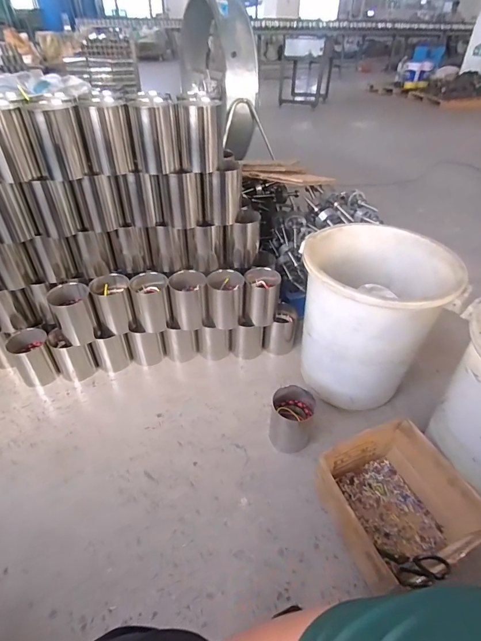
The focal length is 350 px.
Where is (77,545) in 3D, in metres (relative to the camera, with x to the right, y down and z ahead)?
(-0.385, 0.533, 0.840)

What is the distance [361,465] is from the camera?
981 mm

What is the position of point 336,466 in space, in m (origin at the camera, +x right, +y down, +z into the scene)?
(0.252, 0.385, 0.933)

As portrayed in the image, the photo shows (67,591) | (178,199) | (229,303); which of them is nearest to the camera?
(67,591)

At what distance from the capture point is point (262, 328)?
1.294 m

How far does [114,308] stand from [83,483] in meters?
0.515

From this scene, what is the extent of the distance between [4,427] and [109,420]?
0.304 meters

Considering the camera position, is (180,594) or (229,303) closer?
(180,594)

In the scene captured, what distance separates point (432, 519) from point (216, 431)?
607 mm

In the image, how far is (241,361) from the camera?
4.424 ft

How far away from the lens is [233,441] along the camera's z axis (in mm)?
1053

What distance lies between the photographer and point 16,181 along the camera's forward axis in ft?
3.040

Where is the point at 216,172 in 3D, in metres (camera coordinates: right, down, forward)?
(-0.069, -0.431, 1.031)

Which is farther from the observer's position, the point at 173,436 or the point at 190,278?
the point at 190,278

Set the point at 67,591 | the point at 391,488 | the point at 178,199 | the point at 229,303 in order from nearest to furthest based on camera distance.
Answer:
1. the point at 67,591
2. the point at 391,488
3. the point at 178,199
4. the point at 229,303

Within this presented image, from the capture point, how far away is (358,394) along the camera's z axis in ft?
3.568

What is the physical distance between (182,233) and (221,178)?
0.210 m

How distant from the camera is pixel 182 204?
106.4 cm

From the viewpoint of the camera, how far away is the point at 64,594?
2.526ft

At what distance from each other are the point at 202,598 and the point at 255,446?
38.1cm

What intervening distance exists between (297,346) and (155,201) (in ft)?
2.365

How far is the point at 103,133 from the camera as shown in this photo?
919 mm

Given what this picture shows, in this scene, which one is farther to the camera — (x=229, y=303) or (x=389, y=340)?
(x=229, y=303)
